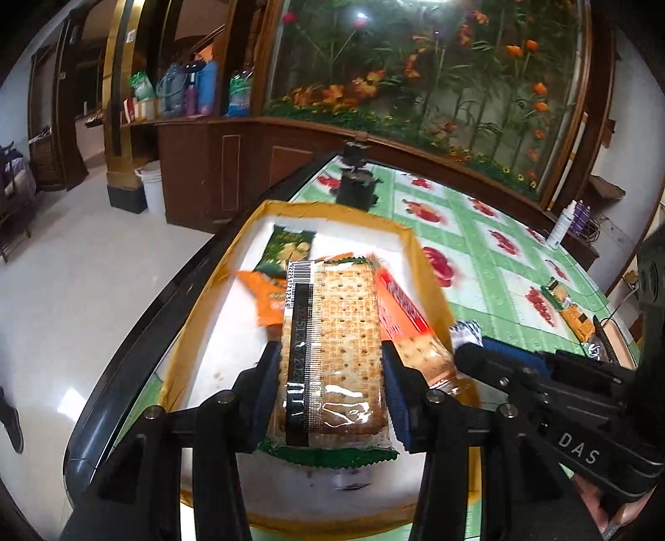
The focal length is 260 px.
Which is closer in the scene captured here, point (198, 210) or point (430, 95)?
point (430, 95)

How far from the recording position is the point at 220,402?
0.072m

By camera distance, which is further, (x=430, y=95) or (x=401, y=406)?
(x=430, y=95)

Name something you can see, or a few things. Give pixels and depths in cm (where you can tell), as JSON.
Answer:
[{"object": "desk", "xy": [478, 233], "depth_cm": 45.9}, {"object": "green packet", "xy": [287, 250], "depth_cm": 26.2}, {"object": "red-and-orange cracker pack", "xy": [399, 316], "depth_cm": 16.4}, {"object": "clear cracker pack", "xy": [333, 333]}, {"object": "yellow-rimmed tray", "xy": [412, 246], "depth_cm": 28.6}, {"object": "orange packet", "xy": [266, 300]}]

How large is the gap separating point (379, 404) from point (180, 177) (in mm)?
1648

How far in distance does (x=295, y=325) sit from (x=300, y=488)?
105mm

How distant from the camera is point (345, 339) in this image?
11.2 cm

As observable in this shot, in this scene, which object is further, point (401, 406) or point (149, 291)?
point (149, 291)

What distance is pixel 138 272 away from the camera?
1.136 m

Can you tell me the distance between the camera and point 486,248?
1.372ft

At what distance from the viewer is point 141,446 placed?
4.8 centimetres

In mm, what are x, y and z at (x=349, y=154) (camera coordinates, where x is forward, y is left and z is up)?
(592, -48, 317)

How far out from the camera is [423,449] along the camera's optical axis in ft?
0.209

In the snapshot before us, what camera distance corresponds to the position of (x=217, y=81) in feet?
3.299

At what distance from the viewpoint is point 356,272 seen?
13.4 centimetres

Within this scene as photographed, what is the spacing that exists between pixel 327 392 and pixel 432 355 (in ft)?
0.265

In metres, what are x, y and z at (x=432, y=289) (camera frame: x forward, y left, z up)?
(0.229, -0.097, -0.009)

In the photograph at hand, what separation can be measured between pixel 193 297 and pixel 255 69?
54.72 inches
